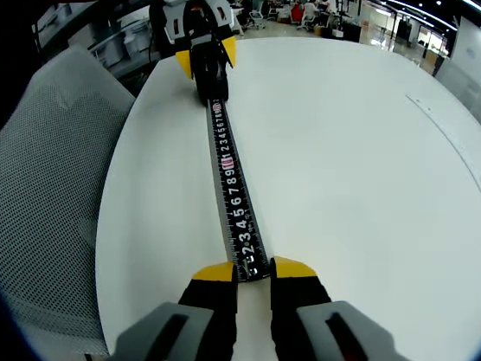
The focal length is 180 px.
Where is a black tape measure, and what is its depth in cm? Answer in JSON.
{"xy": [240, 228], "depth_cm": 12.7}
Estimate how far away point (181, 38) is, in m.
0.192
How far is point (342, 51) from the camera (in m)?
0.428
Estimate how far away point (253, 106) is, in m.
0.240
